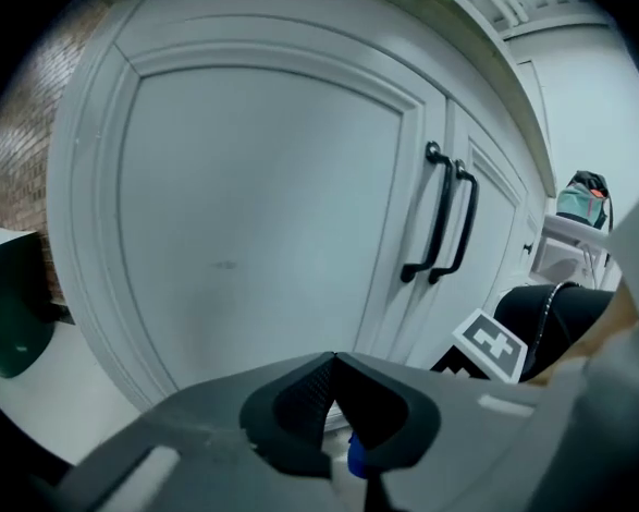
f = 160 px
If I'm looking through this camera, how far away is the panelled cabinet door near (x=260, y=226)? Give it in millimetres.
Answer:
It's about 99 mm away.
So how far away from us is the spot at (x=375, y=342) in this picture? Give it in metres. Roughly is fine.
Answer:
That's 0.15 m.
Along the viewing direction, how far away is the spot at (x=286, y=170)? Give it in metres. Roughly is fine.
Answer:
Around 0.09 m.
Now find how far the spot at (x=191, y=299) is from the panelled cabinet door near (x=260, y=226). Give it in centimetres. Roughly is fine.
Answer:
They're about 7 cm apart.
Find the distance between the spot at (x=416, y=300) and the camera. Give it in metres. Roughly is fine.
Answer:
That's 0.15 m.
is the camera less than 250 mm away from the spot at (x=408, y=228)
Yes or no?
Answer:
yes
